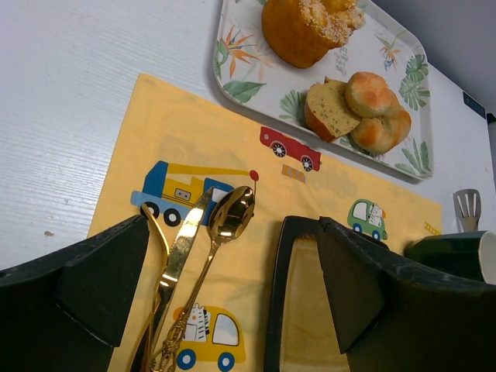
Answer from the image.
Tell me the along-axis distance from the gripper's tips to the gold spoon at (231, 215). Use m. 0.094 metres
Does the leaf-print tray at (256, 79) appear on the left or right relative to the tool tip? right
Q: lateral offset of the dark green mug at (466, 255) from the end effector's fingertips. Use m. right 0.299 metres
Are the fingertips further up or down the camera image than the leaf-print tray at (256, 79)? down
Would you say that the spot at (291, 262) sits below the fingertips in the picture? yes
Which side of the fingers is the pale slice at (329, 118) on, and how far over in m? right 0.116 metres
